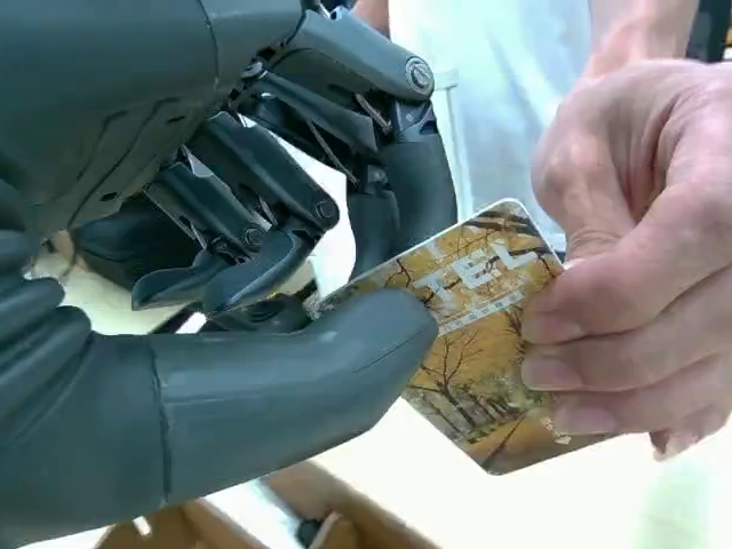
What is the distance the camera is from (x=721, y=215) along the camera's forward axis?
0.357 ft

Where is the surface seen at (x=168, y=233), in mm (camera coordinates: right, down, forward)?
(-291, -60, 759)

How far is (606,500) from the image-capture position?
300mm

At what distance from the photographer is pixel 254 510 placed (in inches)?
8.30

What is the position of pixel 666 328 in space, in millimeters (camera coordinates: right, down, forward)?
(79, 14, 123)

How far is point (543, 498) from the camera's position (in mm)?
313

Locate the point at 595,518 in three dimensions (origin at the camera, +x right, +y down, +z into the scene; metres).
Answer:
(0.143, 0.153, 0.291)

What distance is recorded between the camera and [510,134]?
0.55 m

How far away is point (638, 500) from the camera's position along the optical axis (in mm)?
294

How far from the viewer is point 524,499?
0.32m

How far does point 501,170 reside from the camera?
0.56 m

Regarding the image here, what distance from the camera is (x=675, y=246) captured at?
0.371 feet
